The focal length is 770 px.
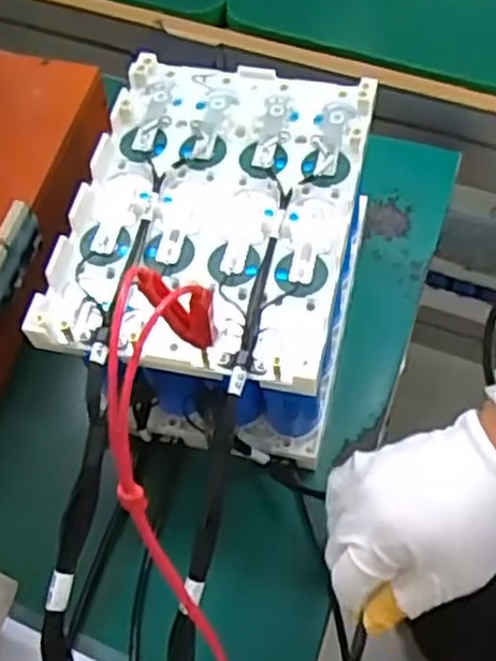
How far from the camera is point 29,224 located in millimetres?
583

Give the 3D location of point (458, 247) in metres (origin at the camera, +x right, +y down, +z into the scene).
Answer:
(0.300, -0.118, 1.071)

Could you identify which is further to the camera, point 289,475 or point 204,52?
point 204,52

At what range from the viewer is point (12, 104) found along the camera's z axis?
24.88 inches

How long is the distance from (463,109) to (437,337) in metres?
0.414

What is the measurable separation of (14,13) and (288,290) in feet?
1.773

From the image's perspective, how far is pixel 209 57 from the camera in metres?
0.749

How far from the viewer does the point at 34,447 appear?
589 mm

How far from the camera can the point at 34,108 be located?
631 mm

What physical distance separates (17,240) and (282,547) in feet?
0.962

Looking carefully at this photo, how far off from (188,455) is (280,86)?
281mm

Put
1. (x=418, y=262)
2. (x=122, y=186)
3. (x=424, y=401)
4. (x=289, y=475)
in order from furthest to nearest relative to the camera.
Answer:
(x=424, y=401) → (x=418, y=262) → (x=289, y=475) → (x=122, y=186)

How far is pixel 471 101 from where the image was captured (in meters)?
0.681

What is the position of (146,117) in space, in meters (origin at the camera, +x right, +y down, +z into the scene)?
(-0.071, -0.151, 0.543)

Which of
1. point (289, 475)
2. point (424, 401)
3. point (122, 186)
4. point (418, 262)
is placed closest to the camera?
point (122, 186)

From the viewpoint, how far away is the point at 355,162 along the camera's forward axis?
50.0 centimetres

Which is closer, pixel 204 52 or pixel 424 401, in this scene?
pixel 204 52

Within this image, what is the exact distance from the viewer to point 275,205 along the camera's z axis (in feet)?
1.619

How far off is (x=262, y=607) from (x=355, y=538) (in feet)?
0.517

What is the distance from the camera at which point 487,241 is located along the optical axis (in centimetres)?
109.7

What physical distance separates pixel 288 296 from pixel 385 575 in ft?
0.553

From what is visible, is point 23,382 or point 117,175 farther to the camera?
point 23,382

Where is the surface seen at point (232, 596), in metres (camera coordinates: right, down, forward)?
(-0.010, 0.179, 0.520)
